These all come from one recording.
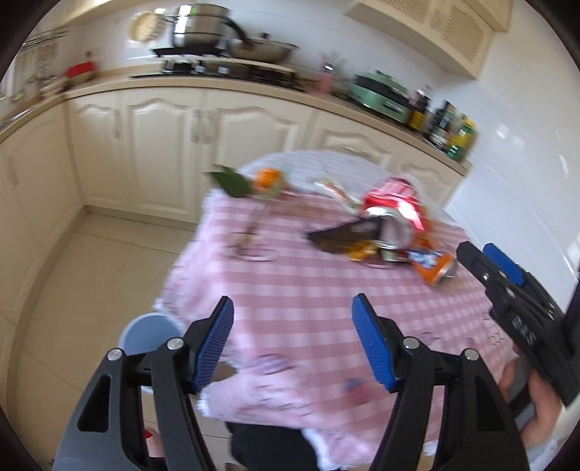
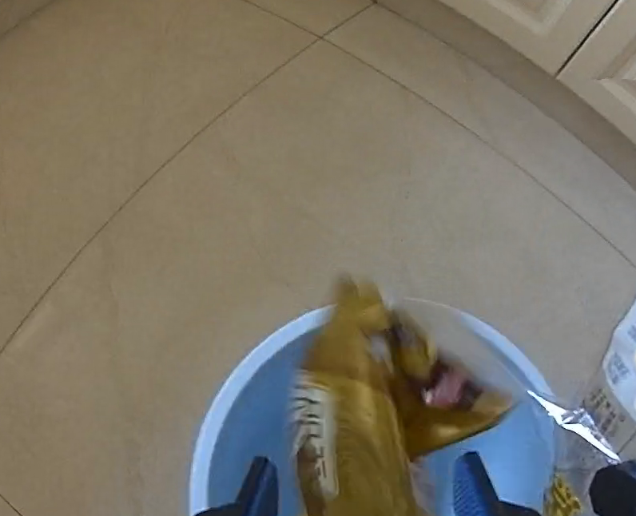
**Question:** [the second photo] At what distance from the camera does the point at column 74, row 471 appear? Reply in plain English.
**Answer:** Its depth is about 44.4 cm.

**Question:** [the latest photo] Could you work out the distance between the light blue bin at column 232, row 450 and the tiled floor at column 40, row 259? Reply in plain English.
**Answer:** About 41.3 cm, straight-line.

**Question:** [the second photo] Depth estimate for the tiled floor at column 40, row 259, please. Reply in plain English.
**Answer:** I'd say 53.9 cm.

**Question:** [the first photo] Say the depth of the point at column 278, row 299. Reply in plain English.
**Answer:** Close to 19.5 cm.

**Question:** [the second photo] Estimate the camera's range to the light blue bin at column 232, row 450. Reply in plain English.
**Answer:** Approximately 27.2 cm.

